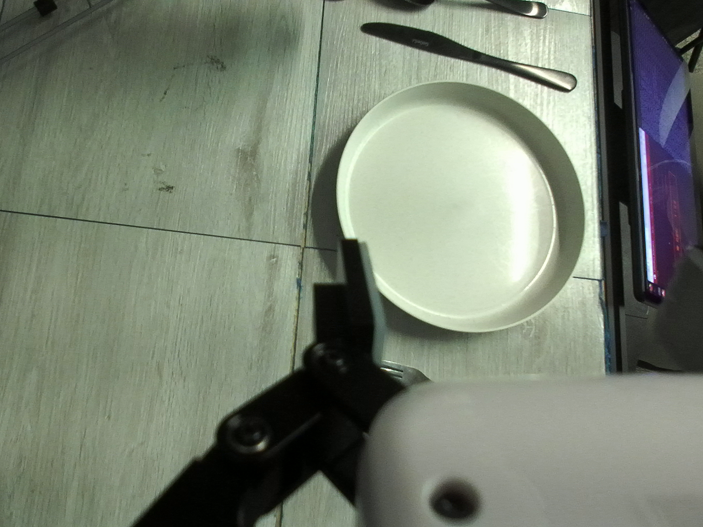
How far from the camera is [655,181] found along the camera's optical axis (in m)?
0.599

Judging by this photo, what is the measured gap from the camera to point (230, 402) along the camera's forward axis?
451 mm

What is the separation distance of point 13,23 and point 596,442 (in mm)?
596

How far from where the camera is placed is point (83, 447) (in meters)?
0.417

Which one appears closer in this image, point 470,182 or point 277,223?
point 277,223

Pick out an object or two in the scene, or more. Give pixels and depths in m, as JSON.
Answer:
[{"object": "screen", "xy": [667, 155], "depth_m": 0.642}]

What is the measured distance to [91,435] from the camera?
420 mm

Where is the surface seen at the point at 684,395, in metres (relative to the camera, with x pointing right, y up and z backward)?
(0.049, -0.020, -0.083)

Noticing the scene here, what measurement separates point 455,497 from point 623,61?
65.9 cm

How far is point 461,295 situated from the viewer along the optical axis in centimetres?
51.6

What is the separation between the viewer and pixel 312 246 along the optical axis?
497 mm

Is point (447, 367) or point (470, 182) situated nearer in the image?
point (447, 367)

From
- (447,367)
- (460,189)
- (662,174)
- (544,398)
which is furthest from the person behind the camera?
(662,174)

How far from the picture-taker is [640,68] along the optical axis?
0.618 meters

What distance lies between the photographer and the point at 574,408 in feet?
0.260

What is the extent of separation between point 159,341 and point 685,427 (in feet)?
1.410

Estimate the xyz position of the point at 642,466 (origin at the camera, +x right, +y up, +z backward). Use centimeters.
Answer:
(3.7, -2.6, -7.1)

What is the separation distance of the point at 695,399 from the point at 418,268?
0.431 meters
